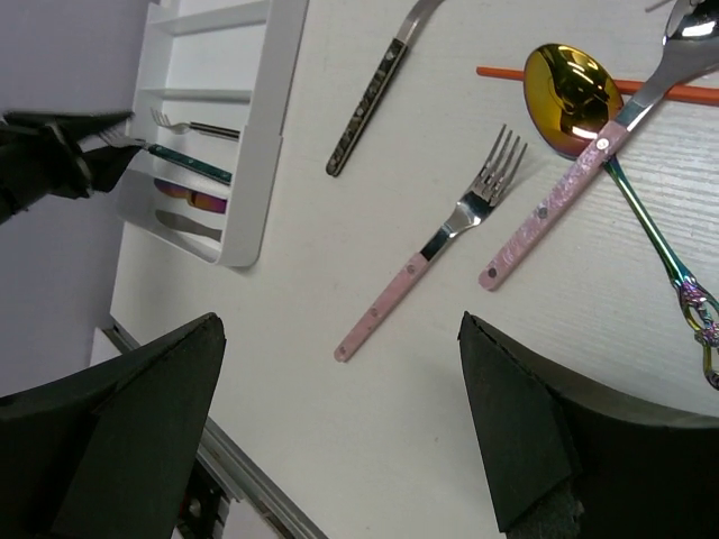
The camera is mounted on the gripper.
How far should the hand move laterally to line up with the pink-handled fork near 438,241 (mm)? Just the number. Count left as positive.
-60
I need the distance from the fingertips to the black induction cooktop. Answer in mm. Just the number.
Not in this picture.
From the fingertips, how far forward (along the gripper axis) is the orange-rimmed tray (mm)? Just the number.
Not in frame.
